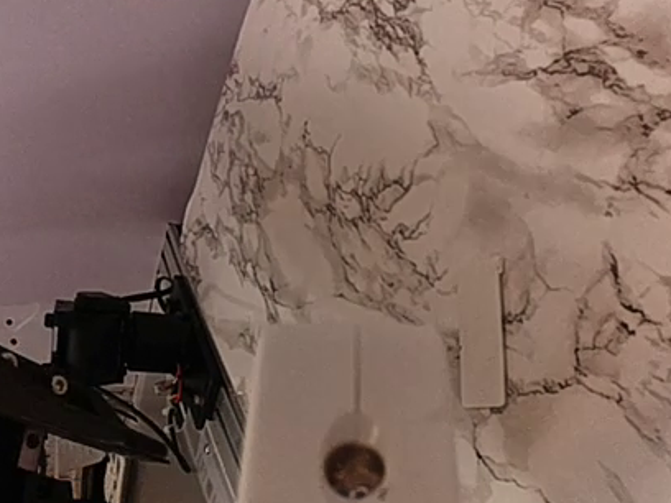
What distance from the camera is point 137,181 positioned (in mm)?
692

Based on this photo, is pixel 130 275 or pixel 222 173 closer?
pixel 222 173

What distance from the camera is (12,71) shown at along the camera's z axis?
56.5 centimetres

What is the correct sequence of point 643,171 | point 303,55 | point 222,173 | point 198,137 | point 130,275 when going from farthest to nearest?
1. point 130,275
2. point 198,137
3. point 222,173
4. point 303,55
5. point 643,171

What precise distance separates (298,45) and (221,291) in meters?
0.234

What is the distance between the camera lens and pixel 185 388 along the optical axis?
0.543 metres

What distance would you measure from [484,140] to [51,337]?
1.377 ft

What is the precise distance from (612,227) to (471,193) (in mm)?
78

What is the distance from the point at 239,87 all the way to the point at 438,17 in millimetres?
320

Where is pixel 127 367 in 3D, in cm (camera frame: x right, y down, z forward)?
(-20.6, 11.6, 53.0)

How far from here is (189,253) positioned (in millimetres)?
630

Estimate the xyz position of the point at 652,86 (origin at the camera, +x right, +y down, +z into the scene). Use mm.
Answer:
(111, -57, 172)

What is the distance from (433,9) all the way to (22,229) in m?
0.604

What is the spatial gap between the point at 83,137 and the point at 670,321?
2.143 ft

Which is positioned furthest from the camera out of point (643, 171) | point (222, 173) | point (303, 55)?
point (222, 173)

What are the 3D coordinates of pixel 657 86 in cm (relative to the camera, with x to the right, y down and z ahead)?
(11.2, -5.7, 17.0)

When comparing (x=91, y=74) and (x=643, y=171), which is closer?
(x=643, y=171)

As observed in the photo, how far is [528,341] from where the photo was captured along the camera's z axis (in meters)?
0.210

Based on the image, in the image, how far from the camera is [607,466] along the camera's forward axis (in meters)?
0.169

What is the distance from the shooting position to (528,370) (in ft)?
0.680

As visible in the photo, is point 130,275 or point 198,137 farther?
point 130,275

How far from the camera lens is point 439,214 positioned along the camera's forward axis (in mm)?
267

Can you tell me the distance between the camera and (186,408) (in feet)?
1.813
